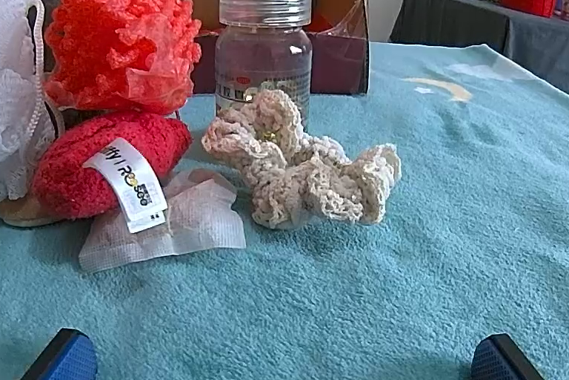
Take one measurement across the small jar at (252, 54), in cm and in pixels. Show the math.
Actual size ≈ 4.2 cm
Edge pixels: (216, 51), (311, 59)
Size in pixels = √((311 - 216)² + (59 - 51)²) = 95 px
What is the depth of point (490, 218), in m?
0.171
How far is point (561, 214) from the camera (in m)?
0.174
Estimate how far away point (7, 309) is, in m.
0.120
